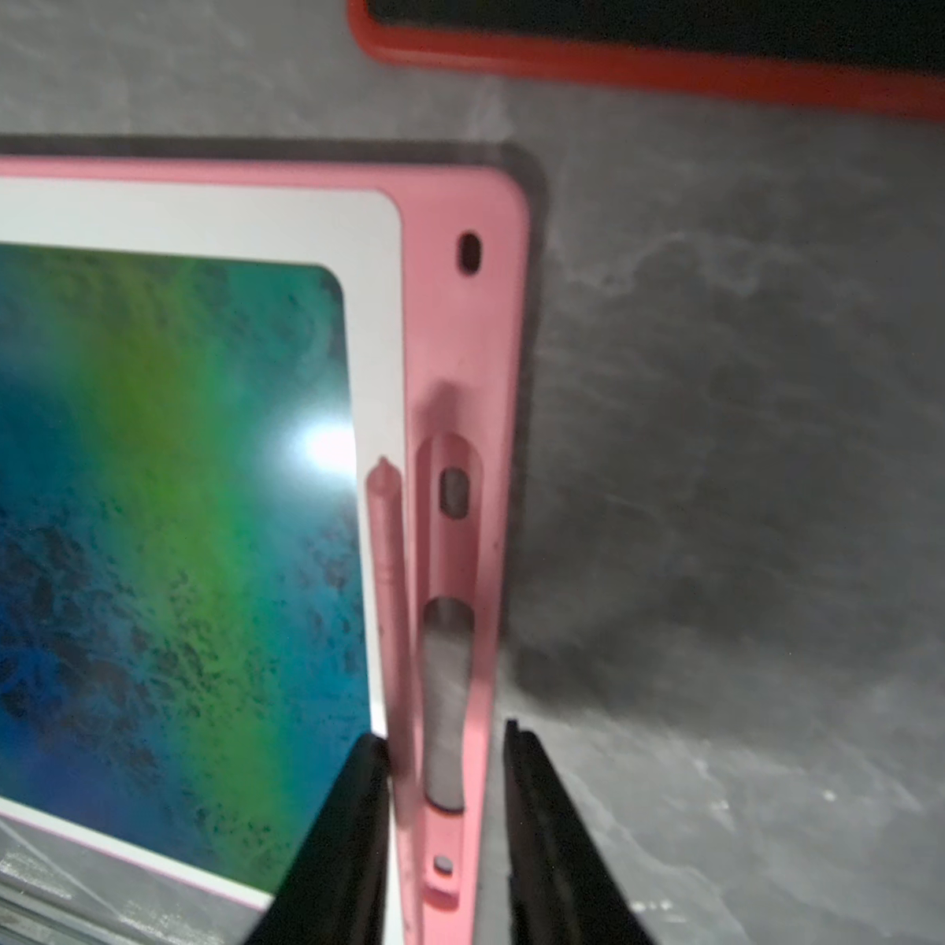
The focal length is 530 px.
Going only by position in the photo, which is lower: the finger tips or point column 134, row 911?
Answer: point column 134, row 911
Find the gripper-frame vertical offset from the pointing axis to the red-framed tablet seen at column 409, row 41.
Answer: up 4.0 in
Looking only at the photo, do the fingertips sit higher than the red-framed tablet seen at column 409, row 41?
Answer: no
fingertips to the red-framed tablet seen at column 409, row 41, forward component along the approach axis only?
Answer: 0.5 in
